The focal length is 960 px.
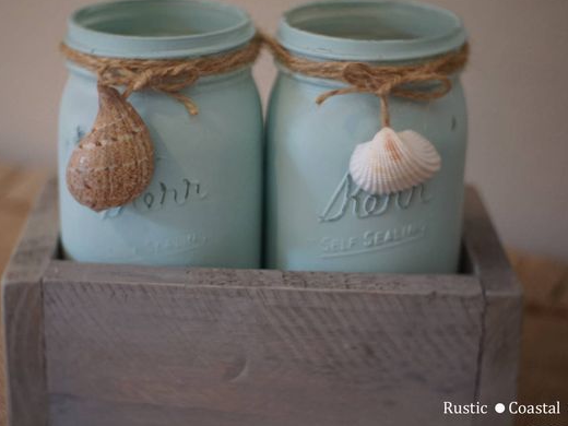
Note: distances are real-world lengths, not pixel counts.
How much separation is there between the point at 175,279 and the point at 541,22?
1.42 ft

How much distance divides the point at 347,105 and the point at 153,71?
12 cm

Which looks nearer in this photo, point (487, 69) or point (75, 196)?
point (75, 196)

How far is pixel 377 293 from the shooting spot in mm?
565

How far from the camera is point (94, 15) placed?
0.62 meters

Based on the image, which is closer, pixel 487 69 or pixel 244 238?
pixel 244 238

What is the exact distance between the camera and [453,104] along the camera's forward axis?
590 millimetres

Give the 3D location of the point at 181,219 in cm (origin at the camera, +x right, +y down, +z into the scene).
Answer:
(-6, 0, 59)

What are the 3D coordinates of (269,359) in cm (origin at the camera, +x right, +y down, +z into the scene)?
(-1, 9, 58)

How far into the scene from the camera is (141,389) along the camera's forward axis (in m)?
0.59

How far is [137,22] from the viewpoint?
65 centimetres

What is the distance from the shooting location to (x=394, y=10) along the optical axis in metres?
0.65

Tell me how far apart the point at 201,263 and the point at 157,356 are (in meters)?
0.07

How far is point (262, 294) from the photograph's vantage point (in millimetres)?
566

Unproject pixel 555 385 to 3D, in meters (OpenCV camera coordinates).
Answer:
(0.19, 0.12, 0.69)

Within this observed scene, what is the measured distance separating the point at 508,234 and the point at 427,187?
14.3 inches

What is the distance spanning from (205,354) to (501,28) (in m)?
0.43

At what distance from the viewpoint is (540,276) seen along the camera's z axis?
2.73 feet

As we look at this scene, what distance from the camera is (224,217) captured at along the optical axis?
598 millimetres

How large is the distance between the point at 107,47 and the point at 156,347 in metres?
0.18
